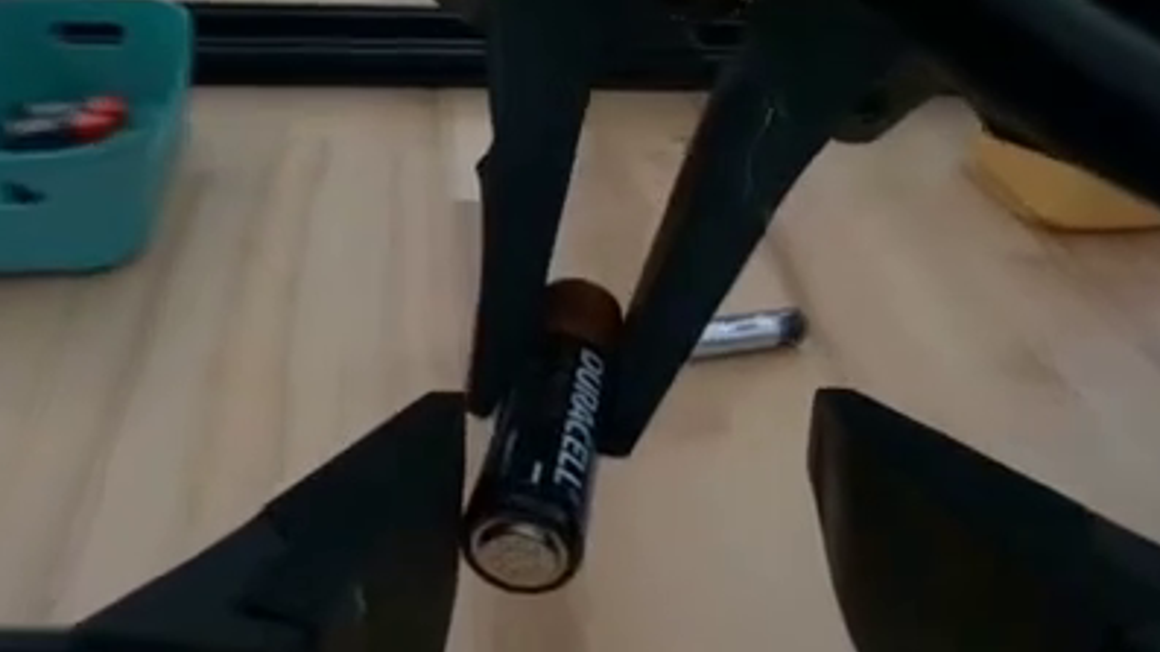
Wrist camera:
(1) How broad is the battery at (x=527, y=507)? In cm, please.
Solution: 1.2 cm.
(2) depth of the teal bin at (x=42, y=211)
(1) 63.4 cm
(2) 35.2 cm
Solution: 2
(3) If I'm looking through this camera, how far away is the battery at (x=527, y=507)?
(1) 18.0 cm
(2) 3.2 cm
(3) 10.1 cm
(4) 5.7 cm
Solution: 3
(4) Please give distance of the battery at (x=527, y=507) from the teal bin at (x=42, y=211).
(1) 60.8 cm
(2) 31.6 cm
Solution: 2
